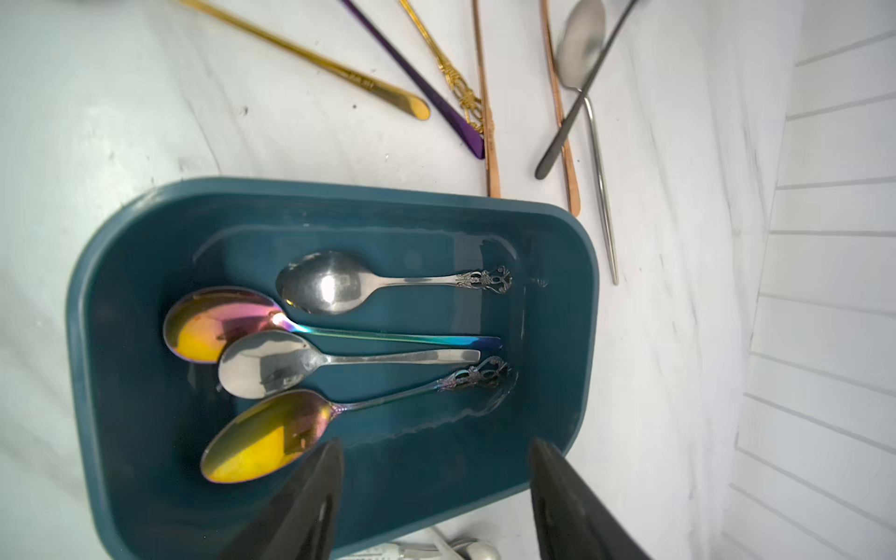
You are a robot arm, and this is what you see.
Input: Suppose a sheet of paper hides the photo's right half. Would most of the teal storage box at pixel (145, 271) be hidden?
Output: No
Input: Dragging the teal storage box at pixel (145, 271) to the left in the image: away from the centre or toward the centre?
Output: Away from the centre
